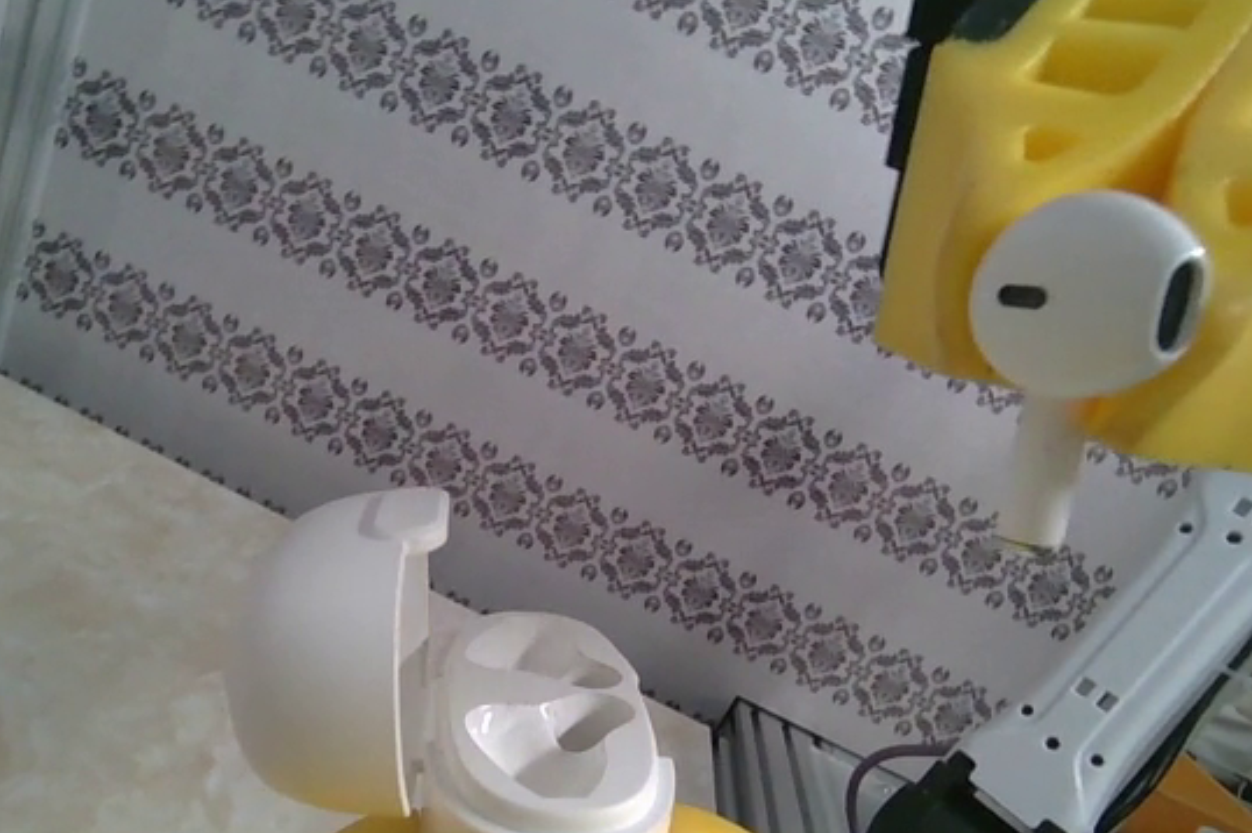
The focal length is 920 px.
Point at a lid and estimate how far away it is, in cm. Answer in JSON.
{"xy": [329, 701], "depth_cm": 6.8}
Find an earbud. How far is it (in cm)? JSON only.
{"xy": [1090, 289], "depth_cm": 6.7}
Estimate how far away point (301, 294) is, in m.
0.739
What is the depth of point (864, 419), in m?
0.701
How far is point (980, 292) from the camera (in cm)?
7.4
